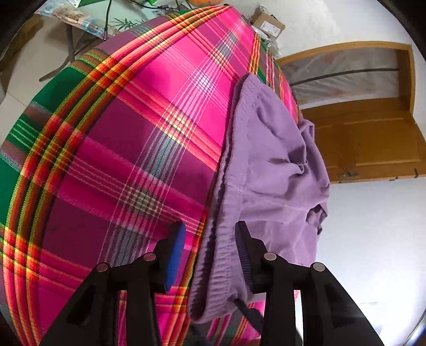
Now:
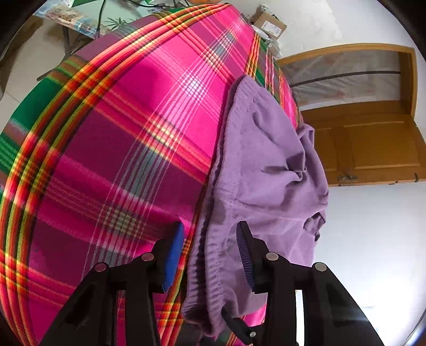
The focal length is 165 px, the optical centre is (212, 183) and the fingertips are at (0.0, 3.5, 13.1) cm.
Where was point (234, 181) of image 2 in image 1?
[242, 169]
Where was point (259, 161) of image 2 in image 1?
[264, 152]
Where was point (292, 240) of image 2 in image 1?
[296, 232]
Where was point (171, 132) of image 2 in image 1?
[185, 122]
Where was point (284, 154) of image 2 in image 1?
[286, 148]
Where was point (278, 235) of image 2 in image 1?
[284, 224]
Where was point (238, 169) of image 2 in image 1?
[246, 158]
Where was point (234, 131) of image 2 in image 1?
[241, 123]
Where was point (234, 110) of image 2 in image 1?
[240, 105]
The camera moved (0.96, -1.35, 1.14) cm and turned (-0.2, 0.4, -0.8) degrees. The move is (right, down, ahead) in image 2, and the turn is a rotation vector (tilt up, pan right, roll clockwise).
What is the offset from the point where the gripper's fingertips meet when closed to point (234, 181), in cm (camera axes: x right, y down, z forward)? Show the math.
Match in image 1: (242, 169)
Lens distortion: small
Without the rotation = (242, 169) rotated by (0.2, -0.4, 0.8) degrees = (241, 169)
Disparity in y = 169 - 181 = -12 px
Pixels from centre = 169 - 183 = -14 px
Depth = (focal length * move down - pixels from centre * move ahead) / disparity = (165 * (-1.35) - (-14) * 1.14) / (-12) = (-222.75 - (-15.96)) / (-12) = -206.79 / (-12) = 17.2 cm
Right of the camera = (x - centre x) * depth / focal length = (234 - 212) * 17.2 / 165 = 2.3 cm
Down from the camera = (y - centre y) * depth / focal length = (181 - 183) * 17.2 / 165 = -0.2 cm
Offset = (right, down, depth) - fingertips = (2.3, -0.2, 17.2) - (0.0, 3.5, 13.1) = (2.3, -3.7, 4.1) cm
Would closing now pinch that exact spot? no
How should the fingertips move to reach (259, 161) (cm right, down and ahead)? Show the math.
Match in image 1: (264, 152)
Lens distortion: small
Without the rotation = (264, 152) rotated by (0.2, -0.4, 0.8) degrees = (263, 152)
Disparity in y = 152 - 161 = -9 px, too small to triangulate
Estimated depth: about 20.1 cm
Right of the camera: about 6.0 cm
Down from the camera: about -2.8 cm
Offset = (right, down, depth) - fingertips = (6.0, -2.8, 20.1) - (0.0, 3.5, 13.1) = (6.0, -6.3, 7.0) cm
Would closing now pinch that exact spot? no
